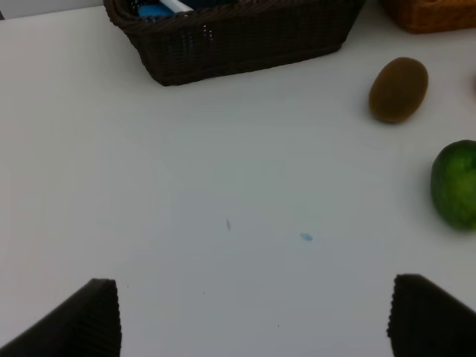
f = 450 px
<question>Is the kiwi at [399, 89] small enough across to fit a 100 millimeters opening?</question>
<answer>Yes.</answer>
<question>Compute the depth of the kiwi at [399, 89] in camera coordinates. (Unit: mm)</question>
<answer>I'd say 464 millimeters.</answer>
